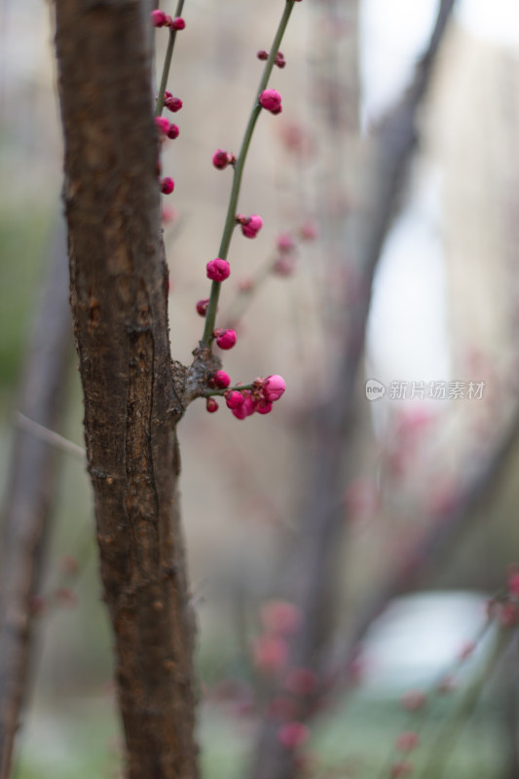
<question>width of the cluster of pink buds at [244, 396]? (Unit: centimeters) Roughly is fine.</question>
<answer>Roughly 3 cm.</answer>
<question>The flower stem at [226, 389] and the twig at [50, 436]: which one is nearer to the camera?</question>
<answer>The flower stem.</answer>
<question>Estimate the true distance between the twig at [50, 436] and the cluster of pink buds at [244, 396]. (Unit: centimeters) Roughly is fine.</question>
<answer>Roughly 12 cm.</answer>
